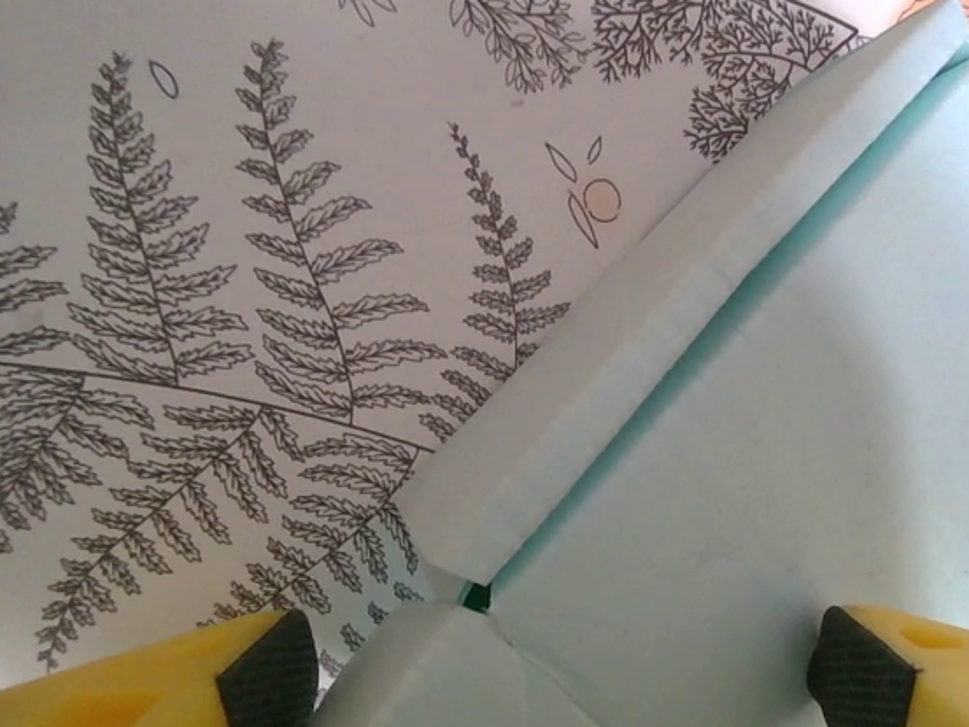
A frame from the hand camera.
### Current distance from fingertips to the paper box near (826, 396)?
~2 in.

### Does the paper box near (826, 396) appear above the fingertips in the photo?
Yes.

